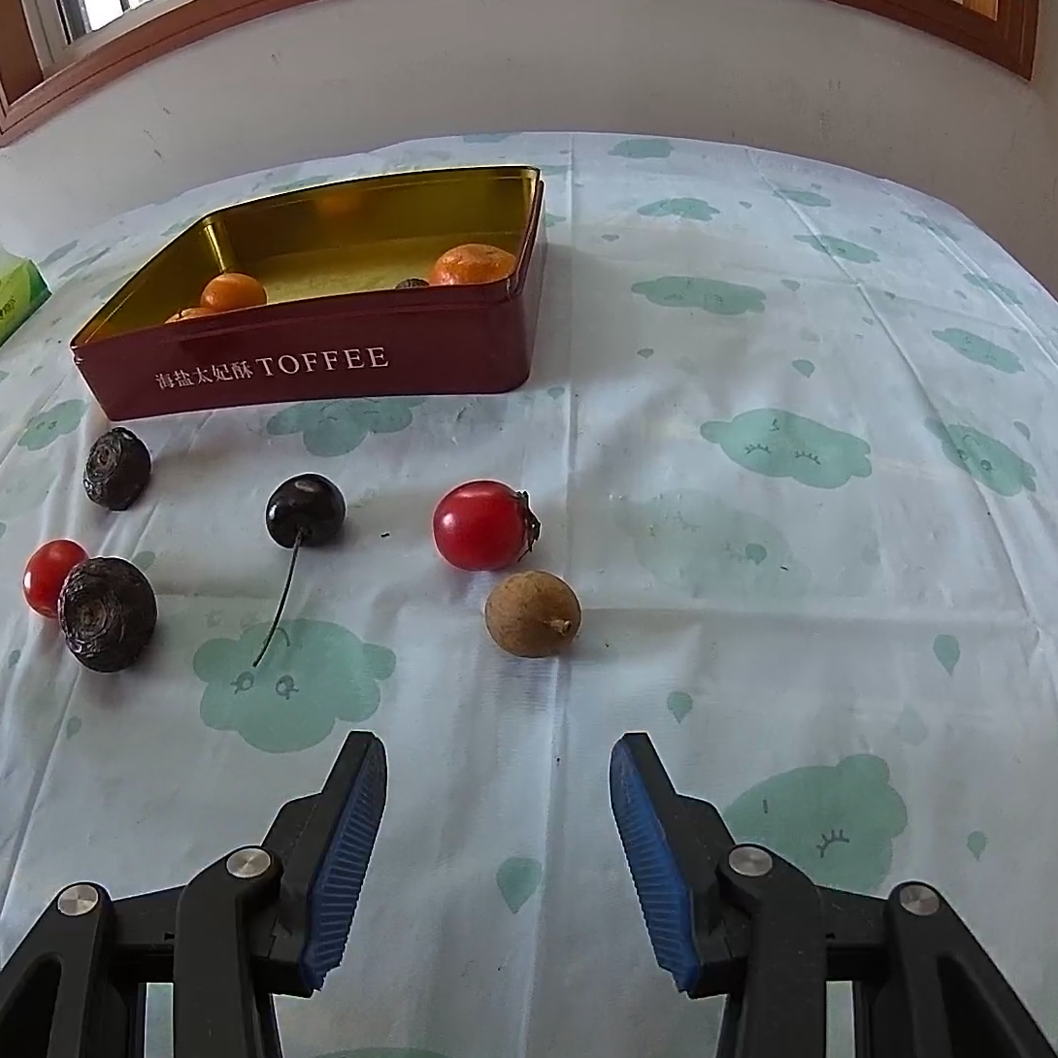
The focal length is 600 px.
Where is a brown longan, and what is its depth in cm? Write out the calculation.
Pixel: (533, 613)
Edges: (483, 614), (581, 614)
Size in the image = 581 − 483 = 98 px
Physical size ≈ 2.7 cm
Depth = focal length × physical size ÷ size in the image = 600 × 2.7 ÷ 98 = 16.5 cm
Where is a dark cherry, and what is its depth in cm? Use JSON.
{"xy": [304, 512], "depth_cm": 18.9}
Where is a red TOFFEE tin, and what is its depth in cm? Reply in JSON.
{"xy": [314, 368], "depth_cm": 23.7}
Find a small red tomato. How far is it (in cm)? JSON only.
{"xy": [478, 523], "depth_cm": 17.5}
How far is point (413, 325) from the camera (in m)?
0.22
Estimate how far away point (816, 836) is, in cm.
13.3
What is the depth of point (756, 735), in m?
0.15
